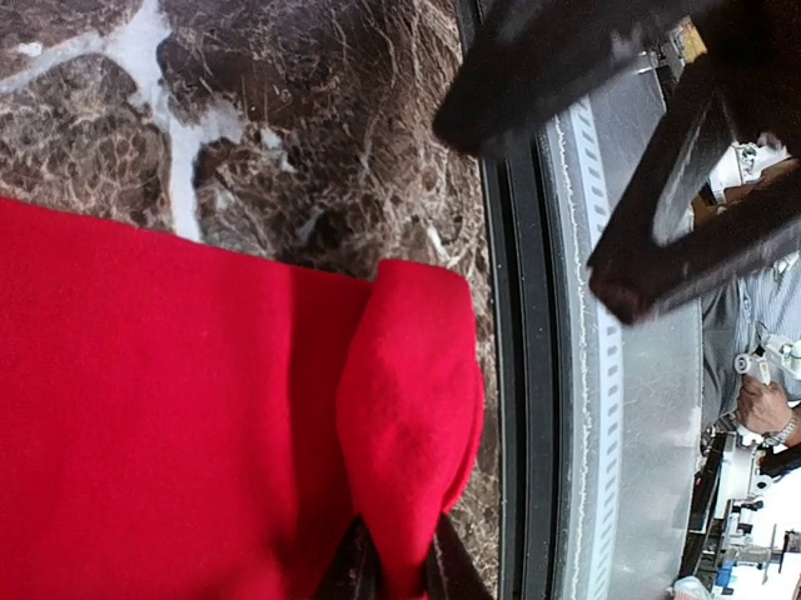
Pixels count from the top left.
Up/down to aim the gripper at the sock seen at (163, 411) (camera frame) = Up.
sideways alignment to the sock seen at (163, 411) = 4.2 centimetres left.
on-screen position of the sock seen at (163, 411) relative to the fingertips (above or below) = Above.
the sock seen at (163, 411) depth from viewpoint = 6.6 centimetres.
